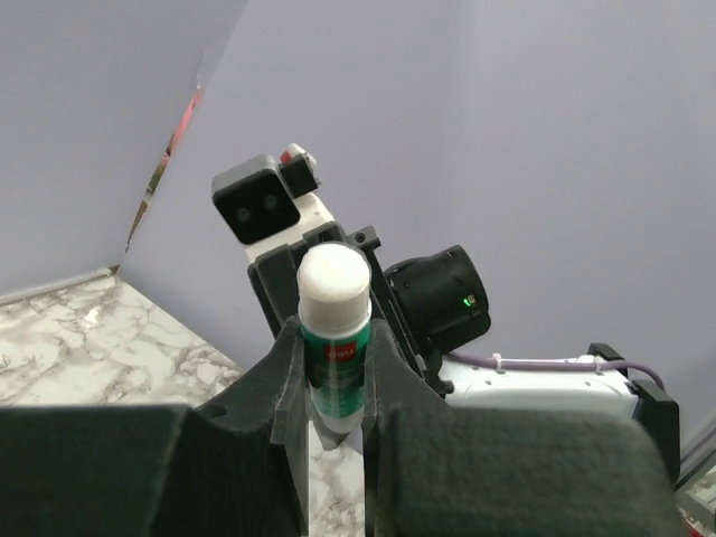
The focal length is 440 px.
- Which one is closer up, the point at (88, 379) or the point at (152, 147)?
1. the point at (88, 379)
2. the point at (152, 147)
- 1
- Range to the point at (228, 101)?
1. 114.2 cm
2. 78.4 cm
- 2
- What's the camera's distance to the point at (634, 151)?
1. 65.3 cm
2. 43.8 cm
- 1
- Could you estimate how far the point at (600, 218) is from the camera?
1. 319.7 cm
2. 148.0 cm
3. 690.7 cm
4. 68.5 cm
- 4
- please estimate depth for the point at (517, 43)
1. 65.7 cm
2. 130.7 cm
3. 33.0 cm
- 1
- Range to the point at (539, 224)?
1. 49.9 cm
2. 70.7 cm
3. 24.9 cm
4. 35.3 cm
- 2
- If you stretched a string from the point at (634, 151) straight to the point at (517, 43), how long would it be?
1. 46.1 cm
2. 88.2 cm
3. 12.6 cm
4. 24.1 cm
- 4
